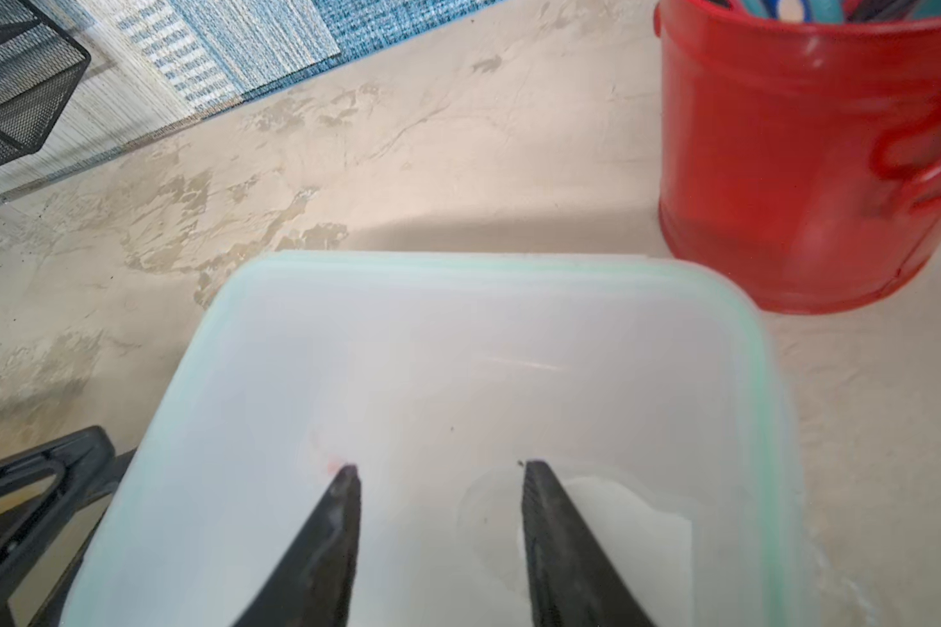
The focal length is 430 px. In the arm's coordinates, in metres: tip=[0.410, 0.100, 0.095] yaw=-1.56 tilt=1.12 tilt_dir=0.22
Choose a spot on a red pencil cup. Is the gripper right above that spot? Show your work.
Red pencil cup: pixel (800, 155)
Spot straight below the gripper: (538, 532)
Gap right in the image ≈ 0.094 m
Gap up in the image ≈ 0.067 m
Image right, in the arm's axes = (cos(yaw), sin(yaw)) = (cos(-1.56), sin(-1.56)) = (0.011, -1.000)
Image up, in the arm's axes = (-sin(yaw), cos(yaw)) = (1.000, 0.011)
Move = gap right · image right + gap up · image up = 0.094 · (0.011, -1.000) + 0.067 · (1.000, 0.011) = (0.068, -0.093) m
Goal = tip + move = (0.410, 0.100) + (0.068, -0.093) = (0.478, 0.007) m
Length of the move = √(0.068² + (-0.093)²) = 0.115 m
Lined up (within 0.02 m)? 0.115 ≥ 0.02, so no
